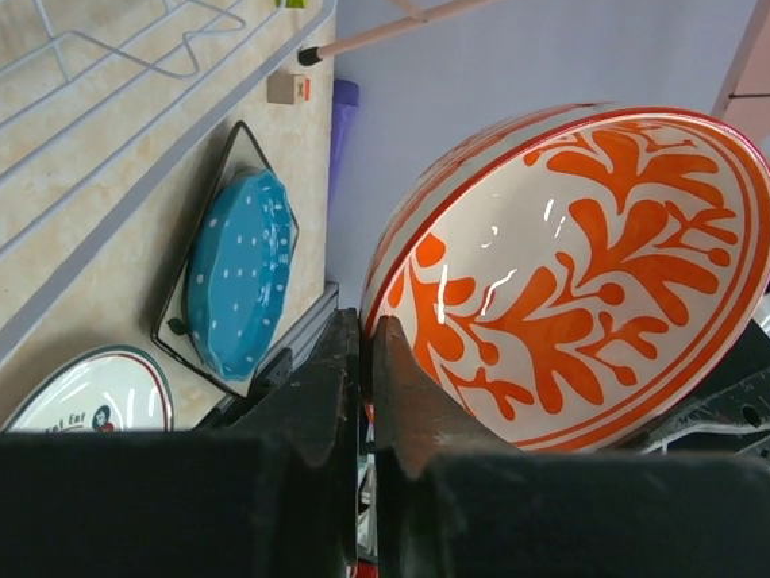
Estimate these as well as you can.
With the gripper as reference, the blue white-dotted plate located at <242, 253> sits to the left.
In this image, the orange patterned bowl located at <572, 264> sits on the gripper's right.
